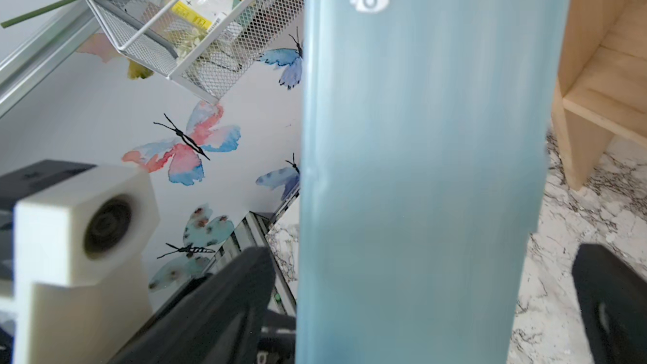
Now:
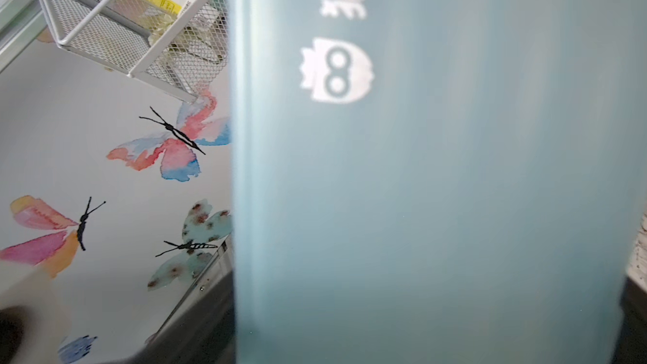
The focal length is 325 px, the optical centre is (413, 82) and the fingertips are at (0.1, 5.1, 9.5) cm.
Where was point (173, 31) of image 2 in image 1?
[205, 43]
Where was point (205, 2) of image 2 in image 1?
[233, 19]
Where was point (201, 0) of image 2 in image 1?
[230, 17]
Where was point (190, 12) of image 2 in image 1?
[220, 27]
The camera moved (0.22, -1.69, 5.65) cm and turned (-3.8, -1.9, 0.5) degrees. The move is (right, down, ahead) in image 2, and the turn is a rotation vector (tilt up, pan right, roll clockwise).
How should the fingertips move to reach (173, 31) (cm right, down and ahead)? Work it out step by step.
Same point in image 1: (205, 43)
Lens distortion: small
Without the rotation = (205, 43) rotated by (3.8, 1.9, -0.5) degrees = (218, 24)
Parallax in x = 218 - 173 = 45 px
Pixels from centre = 218 - 413 = -195 px
Depth = (focal length * move right - pixels from centre * move ahead) / parallax = (325 * 0.22 - (-195) * 5.65) / 45 = (71.5 - (-1101.75)) / 45 = 1173.25 / 45 = 26.1 cm
Right of the camera ~ -19.3 cm
Down from the camera ~ -3.8 cm
Offset = (right, down, depth) - fingertips = (-19.3, -3.8, 26.1) - (0.1, 5.1, 9.5) = (-19.4, -8.9, 16.6) cm
Between the fingers? no
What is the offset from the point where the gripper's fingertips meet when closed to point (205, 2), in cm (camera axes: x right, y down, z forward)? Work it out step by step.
Same point in image 1: (233, 19)
Lens distortion: small
Without the rotation = (233, 19) rotated by (3.8, 1.9, -0.5) degrees = (244, -1)
Parallax in x = 244 - 205 = 39 px
Pixels from centre = 244 - 413 = -169 px
Depth = (focal length * move right - pixels from centre * move ahead) / parallax = (325 * 0.22 - (-169) * 5.65) / 39 = (71.5 - (-954.85)) / 39 = 1026.35 / 39 = 26.3 cm
Right of the camera ~ -16.8 cm
Down from the camera ~ -6.0 cm
Offset = (right, down, depth) - fingertips = (-16.8, -6.0, 26.3) - (0.1, 5.1, 9.5) = (-16.9, -11.1, 16.8) cm
Between the fingers? no
